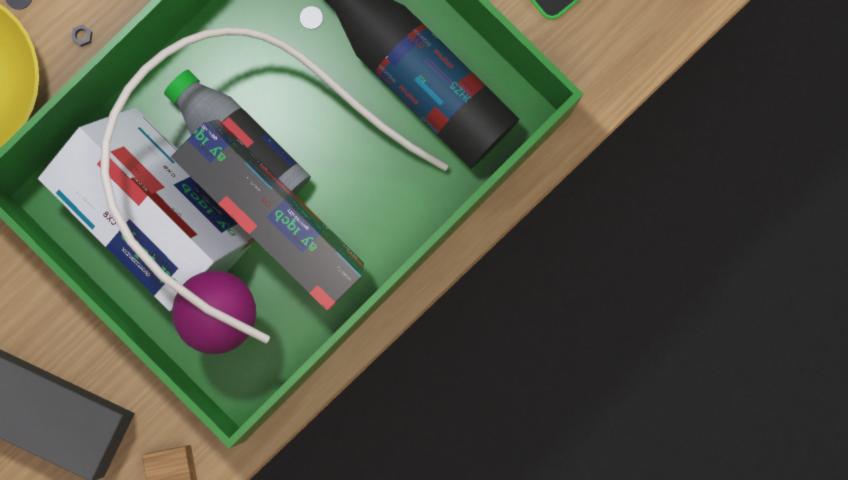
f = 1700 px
Please report the distance between the lens and the ball at <207, 326>. Round it.
About 1.3m.
Tell me the distance from the camera to point <312, 431>. Round it.
Close to 2.1m.
Tell me the distance from the viewpoint to the box at <269, 212>. Round it.
Depth: 1.3m.
Which has the larger distance to the camera, point <833, 54> or the coin at <311, 17>?
The more distant is point <833, 54>.
What is the direct line distance between the box at <269, 212> and point <49, 375>? Round it.
0.3m or so.
Which is at a greater distance from the camera, point <558, 201> or point <211, 376>?
Point <558, 201> is the farther one.
2.2m — is point <49, 375> closer than that to the camera?
Yes
In this image, is point <574, 309> over 1m away from the camera?
Yes
